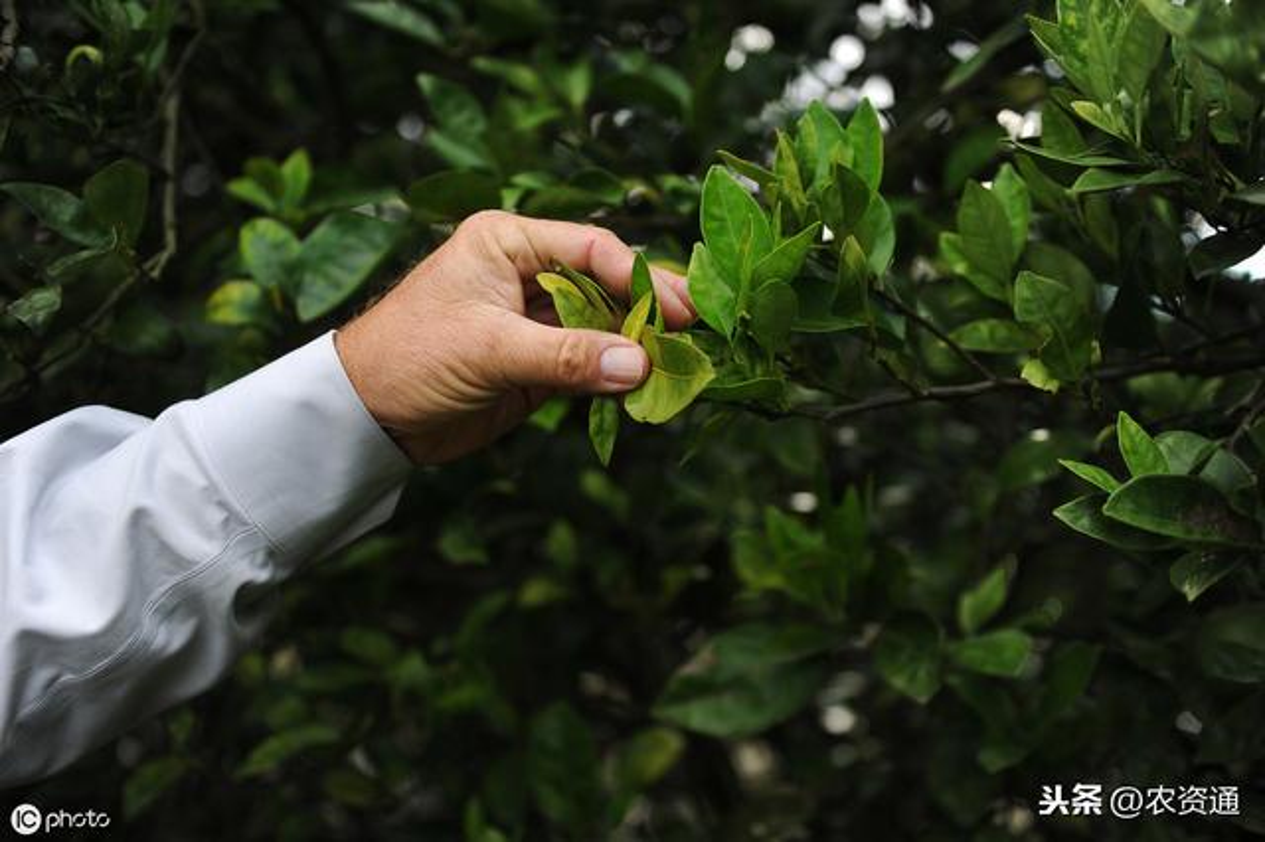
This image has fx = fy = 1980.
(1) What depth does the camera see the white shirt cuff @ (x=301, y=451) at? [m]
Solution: 0.822 m
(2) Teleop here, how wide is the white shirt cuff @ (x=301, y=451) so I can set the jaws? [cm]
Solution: 8.0 cm
